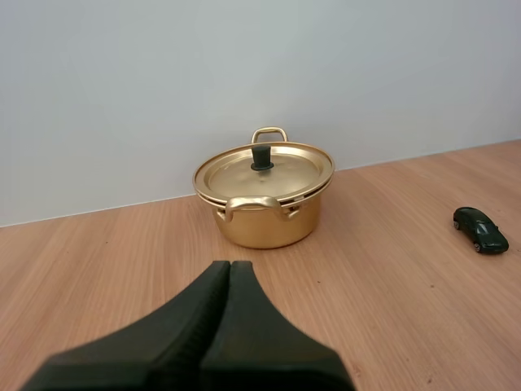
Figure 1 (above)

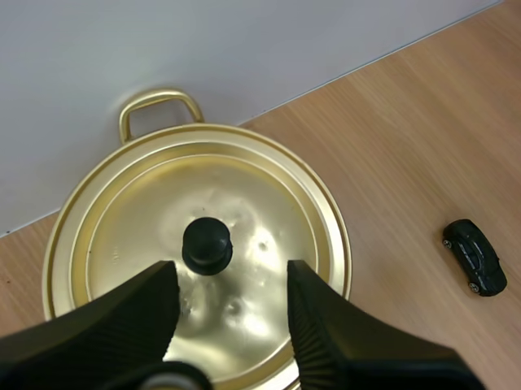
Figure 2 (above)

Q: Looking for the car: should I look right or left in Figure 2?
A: right
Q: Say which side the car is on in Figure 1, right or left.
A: right
